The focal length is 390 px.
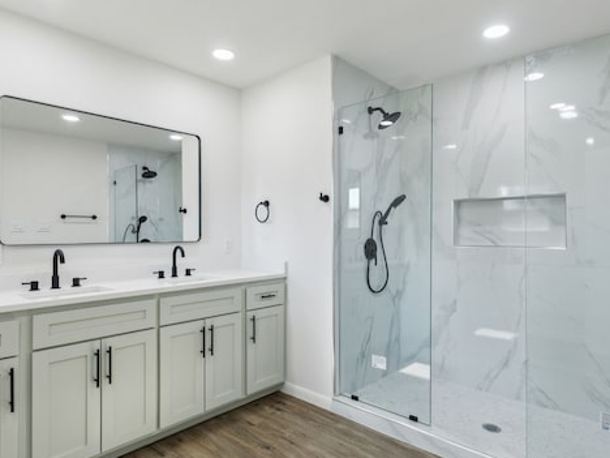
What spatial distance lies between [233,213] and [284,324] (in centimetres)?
110

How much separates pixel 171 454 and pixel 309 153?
2.23m

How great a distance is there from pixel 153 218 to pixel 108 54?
1.19 meters

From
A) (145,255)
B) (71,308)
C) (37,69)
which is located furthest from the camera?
(145,255)

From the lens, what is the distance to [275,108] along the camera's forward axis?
3293mm

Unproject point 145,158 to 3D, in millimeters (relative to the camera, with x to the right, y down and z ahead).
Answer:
(-1201, -530, 2950)

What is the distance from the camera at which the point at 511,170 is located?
3023 millimetres

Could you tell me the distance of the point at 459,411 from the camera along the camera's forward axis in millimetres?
2738

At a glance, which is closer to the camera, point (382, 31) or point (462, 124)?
point (382, 31)

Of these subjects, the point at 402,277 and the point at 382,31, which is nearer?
the point at 382,31

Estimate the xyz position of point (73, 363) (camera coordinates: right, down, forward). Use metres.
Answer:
(-1.21, 0.71, 2.06)

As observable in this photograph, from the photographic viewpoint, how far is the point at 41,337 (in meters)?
1.95

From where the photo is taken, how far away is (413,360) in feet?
9.71

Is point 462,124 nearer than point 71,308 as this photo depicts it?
No

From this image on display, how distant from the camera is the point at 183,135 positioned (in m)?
3.18

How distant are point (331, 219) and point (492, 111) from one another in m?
1.60

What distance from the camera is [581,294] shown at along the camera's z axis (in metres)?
2.29

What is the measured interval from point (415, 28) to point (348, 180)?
3.67ft

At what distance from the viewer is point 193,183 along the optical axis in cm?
325

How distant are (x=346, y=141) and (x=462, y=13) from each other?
3.62 feet

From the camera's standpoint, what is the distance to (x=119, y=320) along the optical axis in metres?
2.23

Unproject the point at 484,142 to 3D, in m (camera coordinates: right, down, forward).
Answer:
(1.48, -0.71, 3.16)

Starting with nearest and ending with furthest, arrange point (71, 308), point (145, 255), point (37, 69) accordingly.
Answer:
point (71, 308), point (37, 69), point (145, 255)
